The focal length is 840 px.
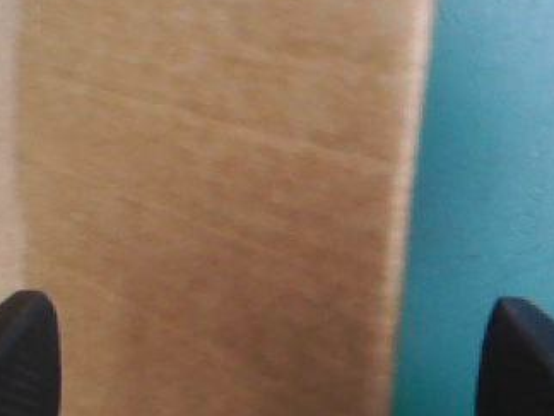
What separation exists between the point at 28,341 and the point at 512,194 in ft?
0.48

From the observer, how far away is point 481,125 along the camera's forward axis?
21.8 centimetres

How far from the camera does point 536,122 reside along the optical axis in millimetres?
216

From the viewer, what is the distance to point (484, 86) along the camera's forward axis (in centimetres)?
21.5

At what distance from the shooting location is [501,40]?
0.694 feet

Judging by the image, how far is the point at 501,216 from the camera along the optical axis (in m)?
0.22

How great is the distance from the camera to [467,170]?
221 mm

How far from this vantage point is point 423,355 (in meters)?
0.24

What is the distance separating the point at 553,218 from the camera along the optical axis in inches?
8.73

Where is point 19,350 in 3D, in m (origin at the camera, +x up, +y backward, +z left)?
(-0.017, -0.105, 0.031)

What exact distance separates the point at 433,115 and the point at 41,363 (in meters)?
0.14

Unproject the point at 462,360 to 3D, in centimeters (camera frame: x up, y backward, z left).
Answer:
(-4.1, -23.5, -5.0)

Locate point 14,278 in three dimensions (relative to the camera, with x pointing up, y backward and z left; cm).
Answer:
(-2.0, -24.2, 7.5)

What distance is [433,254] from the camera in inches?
8.99

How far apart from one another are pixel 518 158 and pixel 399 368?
0.218ft
